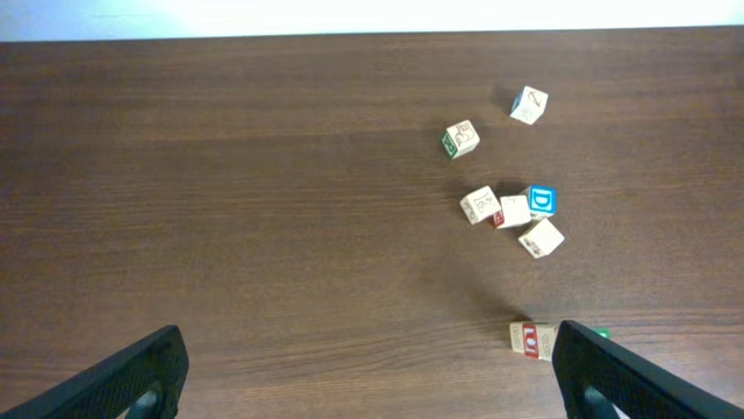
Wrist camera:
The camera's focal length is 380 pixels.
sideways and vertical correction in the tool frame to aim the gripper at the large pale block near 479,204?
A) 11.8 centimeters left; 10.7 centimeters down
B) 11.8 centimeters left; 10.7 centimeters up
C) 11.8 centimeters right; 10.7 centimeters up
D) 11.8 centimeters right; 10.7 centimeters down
D
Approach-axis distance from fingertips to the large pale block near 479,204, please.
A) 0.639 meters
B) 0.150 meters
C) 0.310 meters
C
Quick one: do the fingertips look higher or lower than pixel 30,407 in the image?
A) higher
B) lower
A
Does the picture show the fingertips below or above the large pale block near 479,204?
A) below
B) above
A
